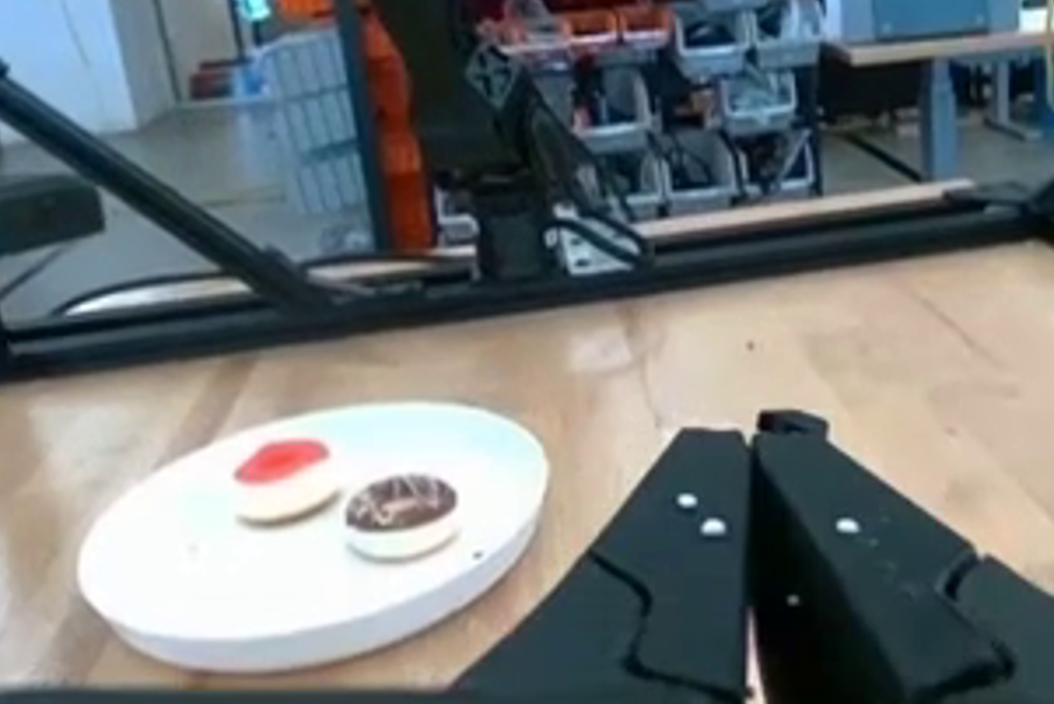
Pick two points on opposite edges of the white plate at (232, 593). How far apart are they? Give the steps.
True size ≈ 18.1 cm
Opposite edges: (86, 596), (545, 481)
Size in pixels = √((545 − 86)² + (596 − 481)²) = 473 px
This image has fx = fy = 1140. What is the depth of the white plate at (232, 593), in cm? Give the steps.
Depth = focal length × true size ÷ size in pixels = 1140 × 18.1 ÷ 473 = 43.6 cm
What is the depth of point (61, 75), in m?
4.45
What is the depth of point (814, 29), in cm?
215.7
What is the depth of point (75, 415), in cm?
65.5
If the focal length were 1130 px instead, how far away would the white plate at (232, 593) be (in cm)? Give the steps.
Depth = focal length × true size ÷ size in pixels = 1130 × 18.1 ÷ 473 = 43.2 cm
